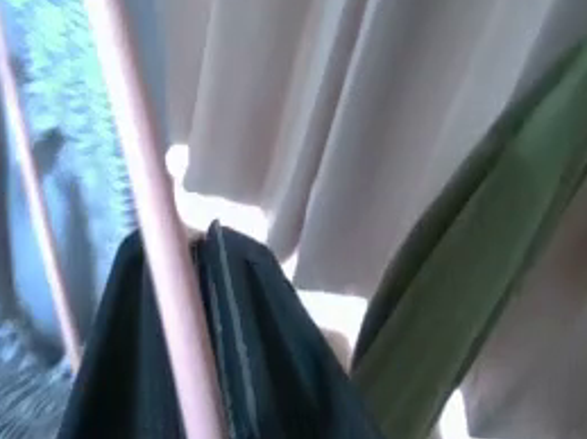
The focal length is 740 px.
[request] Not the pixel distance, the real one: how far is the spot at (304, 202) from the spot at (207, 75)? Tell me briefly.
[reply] Close to 242 mm.
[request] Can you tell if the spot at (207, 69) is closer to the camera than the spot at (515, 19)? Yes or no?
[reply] no
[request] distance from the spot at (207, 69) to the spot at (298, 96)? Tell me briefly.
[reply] Roughly 131 mm.
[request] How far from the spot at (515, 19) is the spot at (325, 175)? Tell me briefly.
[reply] approx 331 mm
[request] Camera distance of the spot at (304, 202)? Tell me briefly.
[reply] 1144 mm or so.
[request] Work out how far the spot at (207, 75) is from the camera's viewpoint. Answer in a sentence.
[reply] That's 1051 mm.
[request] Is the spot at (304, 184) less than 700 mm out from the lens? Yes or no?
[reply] no
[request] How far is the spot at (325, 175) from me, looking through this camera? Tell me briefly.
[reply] 1051 mm, roughly.
